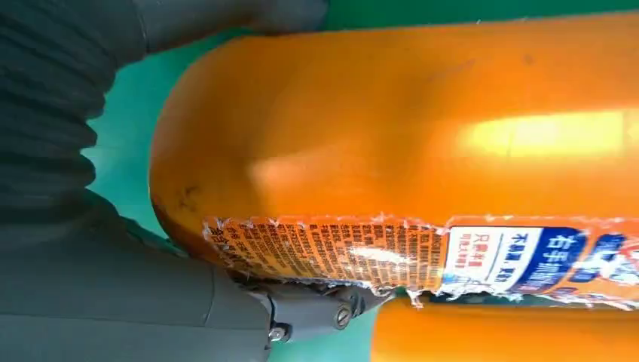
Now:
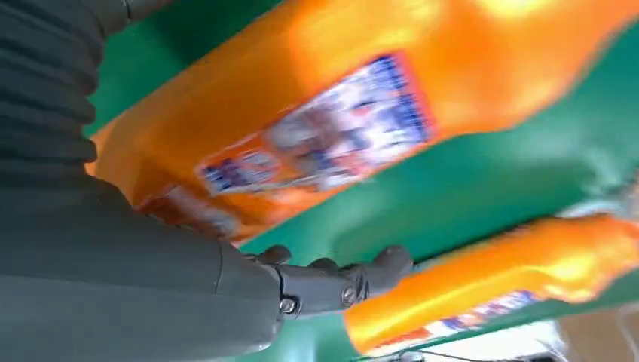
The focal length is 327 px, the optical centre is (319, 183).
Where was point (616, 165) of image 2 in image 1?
out of view
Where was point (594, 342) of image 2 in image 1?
out of view
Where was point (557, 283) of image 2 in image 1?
out of view
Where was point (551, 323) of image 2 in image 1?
out of view
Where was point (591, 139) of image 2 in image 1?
out of view
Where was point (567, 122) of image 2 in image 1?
out of view
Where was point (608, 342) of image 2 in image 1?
out of view
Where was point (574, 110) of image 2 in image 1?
out of view
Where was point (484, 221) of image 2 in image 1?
out of view
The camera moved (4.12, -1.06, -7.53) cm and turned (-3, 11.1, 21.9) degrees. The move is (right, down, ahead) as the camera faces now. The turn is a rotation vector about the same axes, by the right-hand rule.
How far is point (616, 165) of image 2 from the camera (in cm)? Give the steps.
In image 1: out of view, so can't triangulate
Depth by eye ≈ 27.4 cm
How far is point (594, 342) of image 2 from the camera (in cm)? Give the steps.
In image 1: out of view, so can't triangulate
Depth by eye ≈ 57.5 cm
